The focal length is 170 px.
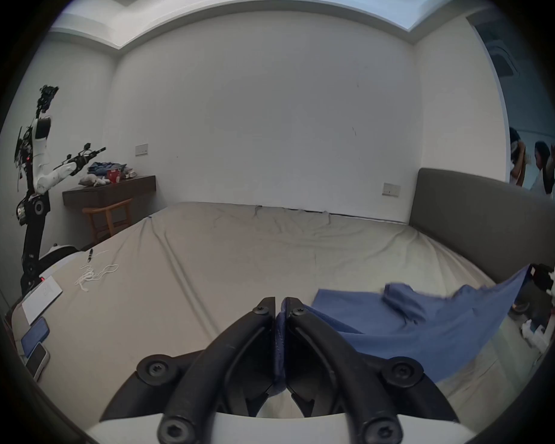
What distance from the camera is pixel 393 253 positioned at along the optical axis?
677 mm

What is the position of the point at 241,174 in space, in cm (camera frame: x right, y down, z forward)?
(-26.2, -34.9, 120.6)

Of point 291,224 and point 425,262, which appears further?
point 291,224

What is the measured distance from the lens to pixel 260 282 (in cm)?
46.9

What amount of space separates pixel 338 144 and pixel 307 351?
1276 millimetres

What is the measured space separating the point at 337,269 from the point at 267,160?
90.2 cm

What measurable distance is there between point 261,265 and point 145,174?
57.36 inches

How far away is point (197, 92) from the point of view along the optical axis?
1.00 metres

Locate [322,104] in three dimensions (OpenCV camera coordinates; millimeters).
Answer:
(314, -840, 1011)

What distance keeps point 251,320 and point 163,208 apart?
1.62 metres

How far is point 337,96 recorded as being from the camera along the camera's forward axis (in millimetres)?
980

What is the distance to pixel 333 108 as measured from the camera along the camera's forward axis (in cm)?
101.4

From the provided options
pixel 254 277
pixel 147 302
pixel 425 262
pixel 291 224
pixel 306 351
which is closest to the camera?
pixel 306 351

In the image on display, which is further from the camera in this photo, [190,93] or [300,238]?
[190,93]

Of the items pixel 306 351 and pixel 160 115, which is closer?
pixel 306 351

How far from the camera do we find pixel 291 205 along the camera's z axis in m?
1.26

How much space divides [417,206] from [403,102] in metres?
0.88

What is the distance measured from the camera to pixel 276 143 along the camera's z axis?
3.692 feet

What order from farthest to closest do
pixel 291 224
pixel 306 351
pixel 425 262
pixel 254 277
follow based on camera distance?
1. pixel 291 224
2. pixel 425 262
3. pixel 254 277
4. pixel 306 351

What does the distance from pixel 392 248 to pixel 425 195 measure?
28.05 inches

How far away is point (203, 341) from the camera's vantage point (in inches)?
10.45

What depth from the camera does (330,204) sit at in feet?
4.07

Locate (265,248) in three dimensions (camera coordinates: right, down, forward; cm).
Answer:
(-4.8, 10.4, 66.8)
